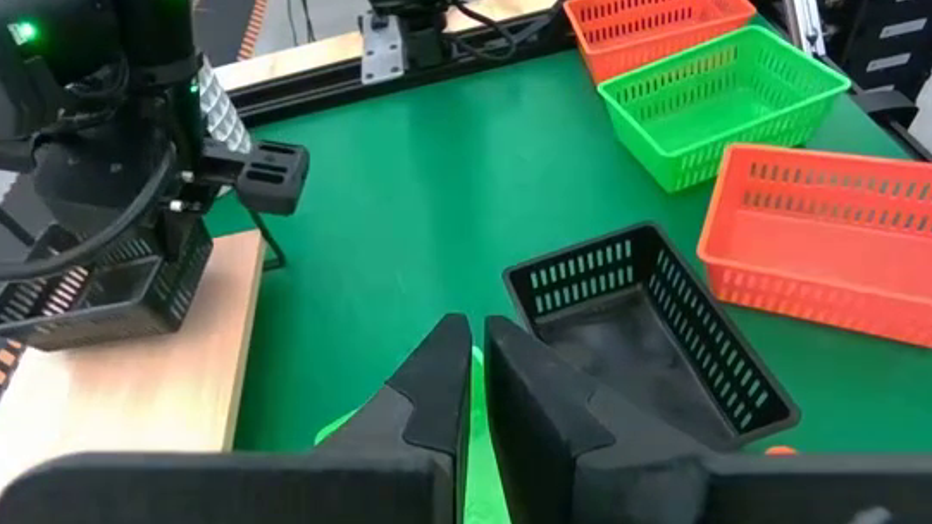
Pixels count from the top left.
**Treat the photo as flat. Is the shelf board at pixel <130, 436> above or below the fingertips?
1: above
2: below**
2

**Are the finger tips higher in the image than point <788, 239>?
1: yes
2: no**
2

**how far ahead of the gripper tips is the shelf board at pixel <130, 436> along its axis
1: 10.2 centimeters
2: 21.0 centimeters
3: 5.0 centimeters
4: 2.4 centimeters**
2

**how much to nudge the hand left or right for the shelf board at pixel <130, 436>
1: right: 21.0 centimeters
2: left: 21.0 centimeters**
2

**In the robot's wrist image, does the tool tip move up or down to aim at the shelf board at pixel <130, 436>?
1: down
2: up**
1

